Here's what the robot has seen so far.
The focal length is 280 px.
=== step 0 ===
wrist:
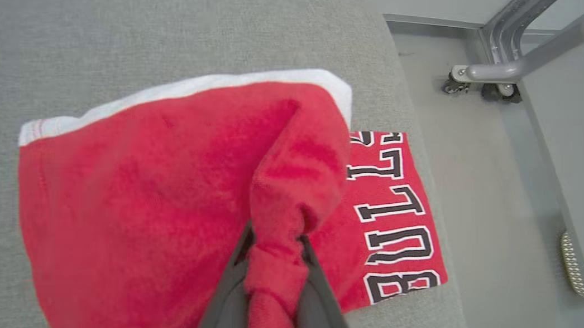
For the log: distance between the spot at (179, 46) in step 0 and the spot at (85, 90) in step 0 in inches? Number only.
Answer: 3.1
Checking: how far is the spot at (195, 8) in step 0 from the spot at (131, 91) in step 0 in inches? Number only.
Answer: 3.9
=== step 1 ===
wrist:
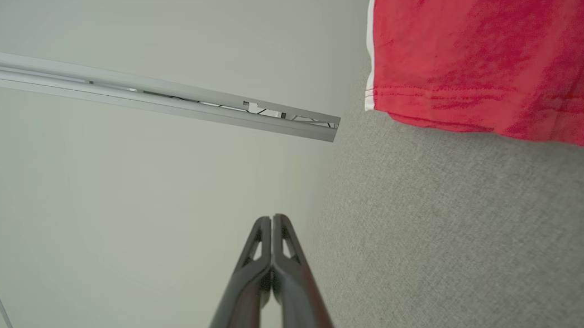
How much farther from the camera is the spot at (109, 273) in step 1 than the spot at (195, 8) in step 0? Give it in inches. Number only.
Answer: 22.6
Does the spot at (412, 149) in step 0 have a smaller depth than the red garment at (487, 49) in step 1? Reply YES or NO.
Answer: NO.
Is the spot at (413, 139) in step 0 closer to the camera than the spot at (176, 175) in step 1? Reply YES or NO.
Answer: YES.
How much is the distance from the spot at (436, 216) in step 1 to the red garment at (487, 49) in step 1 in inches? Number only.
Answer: 3.8
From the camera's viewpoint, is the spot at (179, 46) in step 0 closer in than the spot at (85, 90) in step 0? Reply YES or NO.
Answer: NO.
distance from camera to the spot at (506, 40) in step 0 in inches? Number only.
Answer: 33.1
